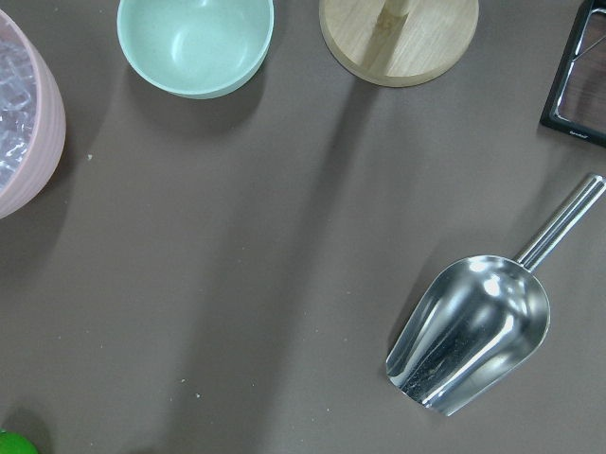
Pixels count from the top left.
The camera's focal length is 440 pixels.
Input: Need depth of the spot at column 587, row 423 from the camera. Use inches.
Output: 14.9 inches
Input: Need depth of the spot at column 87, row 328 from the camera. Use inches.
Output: 15.9 inches
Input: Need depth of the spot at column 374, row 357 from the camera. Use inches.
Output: 15.5 inches
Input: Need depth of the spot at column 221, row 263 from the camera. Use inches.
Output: 16.0 inches
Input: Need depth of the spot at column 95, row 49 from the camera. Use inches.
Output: 17.0 inches
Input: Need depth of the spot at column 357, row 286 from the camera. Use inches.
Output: 15.7 inches
